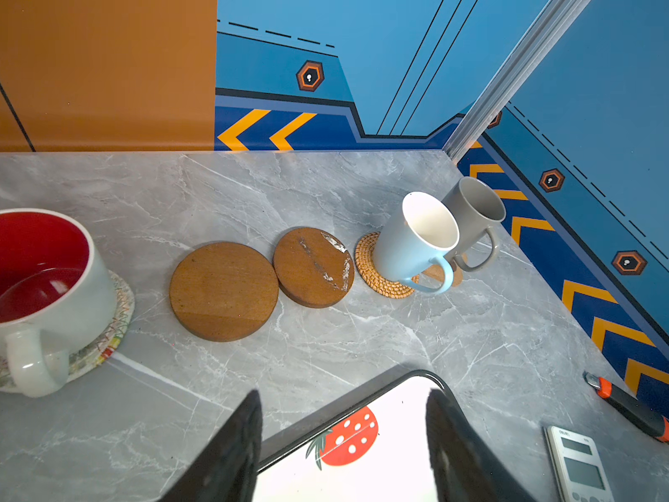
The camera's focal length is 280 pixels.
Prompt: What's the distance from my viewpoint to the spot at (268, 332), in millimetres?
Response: 315 millimeters

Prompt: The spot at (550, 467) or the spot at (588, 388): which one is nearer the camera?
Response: the spot at (550, 467)

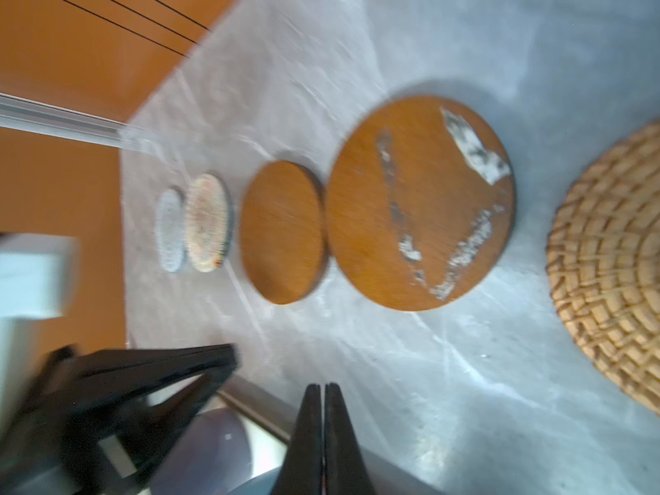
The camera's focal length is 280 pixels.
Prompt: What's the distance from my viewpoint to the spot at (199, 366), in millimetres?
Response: 169 millimeters

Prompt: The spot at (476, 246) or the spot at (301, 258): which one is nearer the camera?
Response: the spot at (476, 246)

